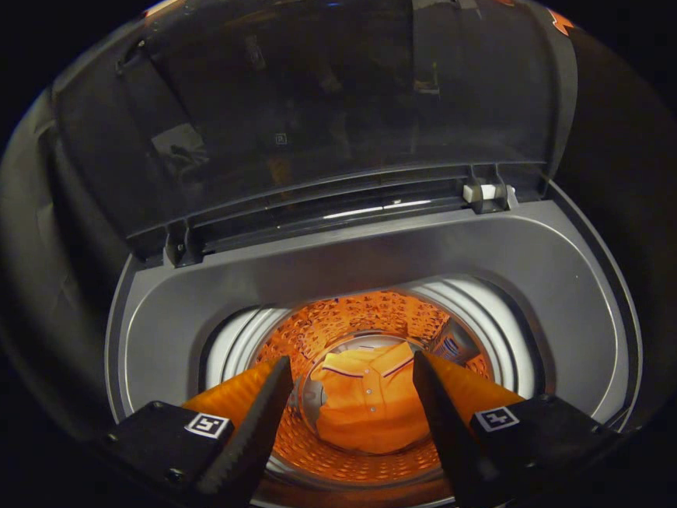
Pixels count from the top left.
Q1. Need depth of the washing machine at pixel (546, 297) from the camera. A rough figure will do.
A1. 122 mm

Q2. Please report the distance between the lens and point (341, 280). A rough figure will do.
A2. 168 mm

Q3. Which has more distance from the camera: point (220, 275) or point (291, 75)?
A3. point (220, 275)

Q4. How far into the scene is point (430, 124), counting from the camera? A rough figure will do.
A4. 123 mm

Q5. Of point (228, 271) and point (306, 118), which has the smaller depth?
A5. point (306, 118)

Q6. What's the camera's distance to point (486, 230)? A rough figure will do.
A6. 137 mm

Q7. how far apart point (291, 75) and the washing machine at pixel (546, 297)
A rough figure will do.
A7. 214 mm

